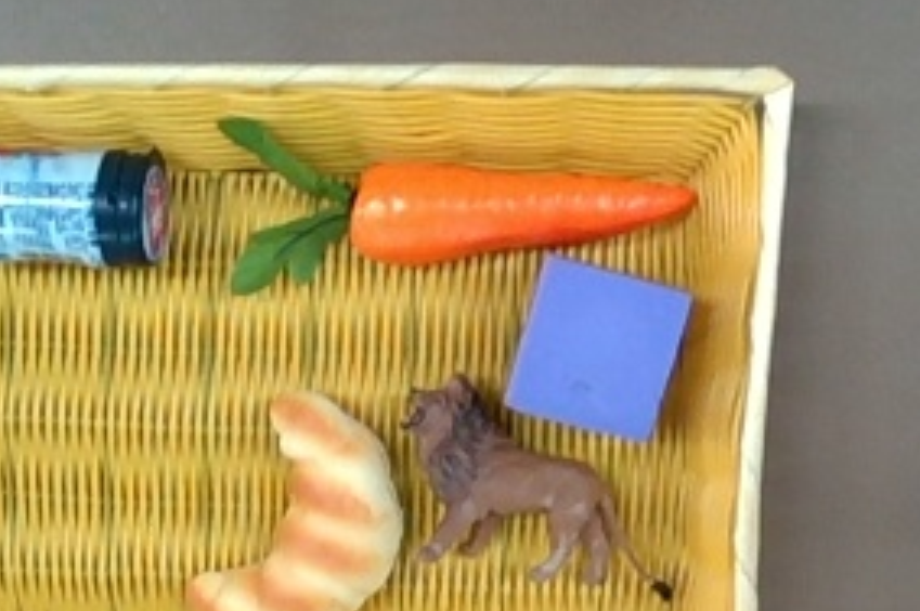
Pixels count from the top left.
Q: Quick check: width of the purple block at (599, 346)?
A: 60 mm
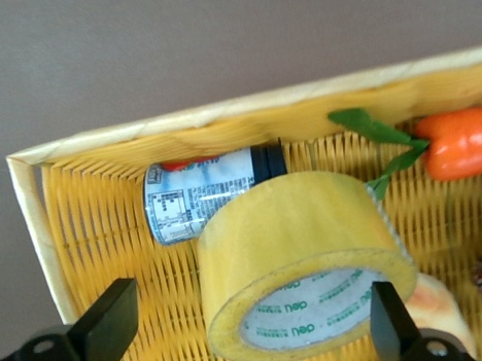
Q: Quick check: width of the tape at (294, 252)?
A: 99 mm
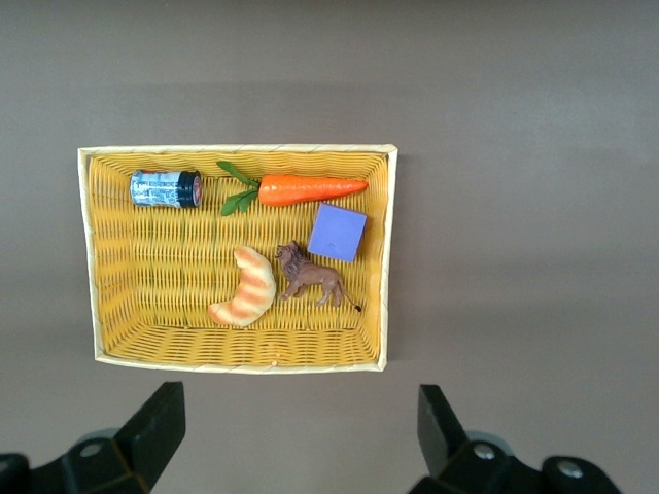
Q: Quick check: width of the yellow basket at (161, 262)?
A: 374 mm
